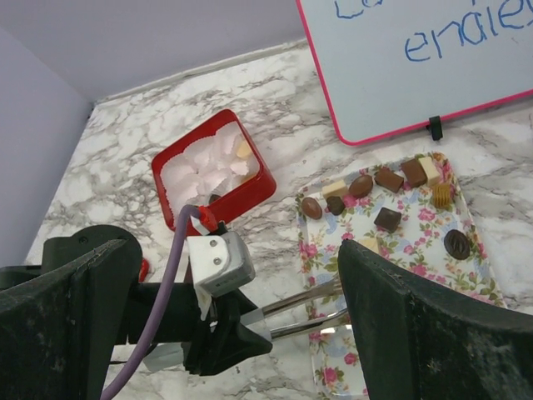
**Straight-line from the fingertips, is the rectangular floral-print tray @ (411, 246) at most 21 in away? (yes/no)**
Yes.

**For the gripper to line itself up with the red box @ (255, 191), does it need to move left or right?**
Right.

